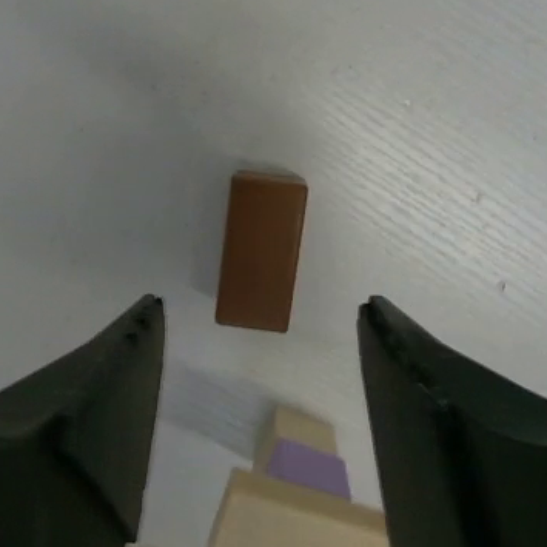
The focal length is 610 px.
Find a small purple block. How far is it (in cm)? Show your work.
Pixel: (298, 463)
Opposite edges: (272, 455), (347, 480)
Size in the image = sqrt((347 - 272)^2 + (480 - 455)^2) = 79 px
True size: about 3.1 cm
Depth = focal length * true size / size in the image = 610 * 3.1 / 79 = 23.9 cm
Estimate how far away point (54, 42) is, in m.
0.252
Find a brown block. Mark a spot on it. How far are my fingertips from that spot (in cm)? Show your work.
Where the fingertips would meet: pixel (261, 307), depth: about 14.9 cm
Brown block: pixel (267, 204), depth: about 23.3 cm
Ahead = object depth - fingertip depth = 23.3 - 14.9 = 8.4 cm
Right of the fingertips: about 0.1 cm
Down from the fingertips: about -2.6 cm
Total distance = sqrt(ahead^2 + right^2 + down^2) = sqrt(8.4^2 + 0.1^2 + (-2.6)^2) = 8.8 cm
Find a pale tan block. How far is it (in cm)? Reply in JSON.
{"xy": [278, 527], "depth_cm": 20.6}
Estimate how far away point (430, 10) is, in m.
0.247
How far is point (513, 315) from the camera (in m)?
0.268
